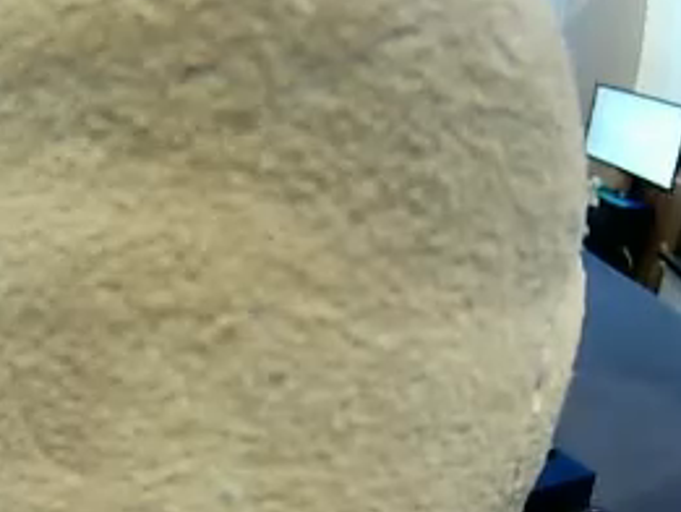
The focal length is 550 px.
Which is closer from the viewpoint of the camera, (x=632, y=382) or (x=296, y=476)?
(x=296, y=476)

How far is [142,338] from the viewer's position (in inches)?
1.63

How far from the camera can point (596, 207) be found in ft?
6.814

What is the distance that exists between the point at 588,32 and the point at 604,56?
0.575ft

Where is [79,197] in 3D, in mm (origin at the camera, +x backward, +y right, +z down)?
(-40, -20, -5)

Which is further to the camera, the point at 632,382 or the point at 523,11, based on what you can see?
the point at 632,382

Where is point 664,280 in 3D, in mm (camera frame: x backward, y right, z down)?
(-1832, 1244, 116)

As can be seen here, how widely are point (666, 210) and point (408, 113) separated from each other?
105.15 inches

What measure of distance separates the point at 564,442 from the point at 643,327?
16.5 centimetres

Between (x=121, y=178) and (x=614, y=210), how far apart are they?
238.7 cm

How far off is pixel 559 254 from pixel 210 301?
1.41 inches

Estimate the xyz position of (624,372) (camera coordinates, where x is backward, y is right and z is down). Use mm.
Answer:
(-251, 148, 59)

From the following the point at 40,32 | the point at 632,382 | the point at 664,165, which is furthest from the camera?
the point at 664,165

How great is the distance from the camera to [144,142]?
4.1 cm

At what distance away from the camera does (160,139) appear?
0.041 m

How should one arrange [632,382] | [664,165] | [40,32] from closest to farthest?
1. [40,32]
2. [632,382]
3. [664,165]

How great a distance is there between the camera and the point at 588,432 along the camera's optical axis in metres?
0.197

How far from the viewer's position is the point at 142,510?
0.041 metres

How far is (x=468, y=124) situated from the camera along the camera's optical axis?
0.047 m

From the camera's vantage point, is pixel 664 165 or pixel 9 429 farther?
pixel 664 165

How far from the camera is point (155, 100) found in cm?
4.0

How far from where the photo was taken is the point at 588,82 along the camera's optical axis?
2460 mm
